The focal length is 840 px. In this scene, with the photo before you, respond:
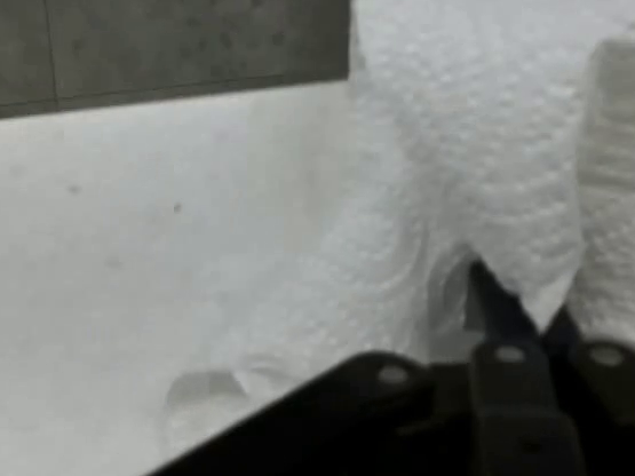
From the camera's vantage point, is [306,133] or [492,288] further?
[306,133]

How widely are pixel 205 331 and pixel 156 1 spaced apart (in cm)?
96.8

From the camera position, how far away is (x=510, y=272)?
144mm

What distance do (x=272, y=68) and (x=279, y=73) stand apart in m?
0.011

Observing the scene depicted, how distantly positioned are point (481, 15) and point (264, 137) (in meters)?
0.056

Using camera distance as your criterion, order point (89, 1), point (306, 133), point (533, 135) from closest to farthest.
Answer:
point (533, 135) → point (306, 133) → point (89, 1)

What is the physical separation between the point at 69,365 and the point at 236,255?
0.154 feet

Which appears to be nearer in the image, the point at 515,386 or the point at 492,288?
the point at 515,386

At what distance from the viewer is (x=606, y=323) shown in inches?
6.14

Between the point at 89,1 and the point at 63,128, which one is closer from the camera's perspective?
the point at 63,128

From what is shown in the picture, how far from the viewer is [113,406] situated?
7.65 inches

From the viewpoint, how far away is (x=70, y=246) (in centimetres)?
19.3

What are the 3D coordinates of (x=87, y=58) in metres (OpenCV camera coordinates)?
(-0.297, -0.233, 1.106)

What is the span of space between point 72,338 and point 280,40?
2.986 ft

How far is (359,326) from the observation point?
0.161 metres

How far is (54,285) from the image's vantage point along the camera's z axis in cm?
19.4

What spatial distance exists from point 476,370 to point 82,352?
4.11 inches

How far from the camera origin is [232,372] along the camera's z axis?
0.175 metres

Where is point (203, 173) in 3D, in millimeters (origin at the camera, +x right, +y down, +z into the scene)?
(-25, -14, 186)

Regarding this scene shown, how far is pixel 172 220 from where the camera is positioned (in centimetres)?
18.8

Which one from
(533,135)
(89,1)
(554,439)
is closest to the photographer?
(554,439)

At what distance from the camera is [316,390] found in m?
0.117

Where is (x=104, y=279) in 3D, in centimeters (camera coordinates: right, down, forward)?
(-4.8, 0.9, 19.2)
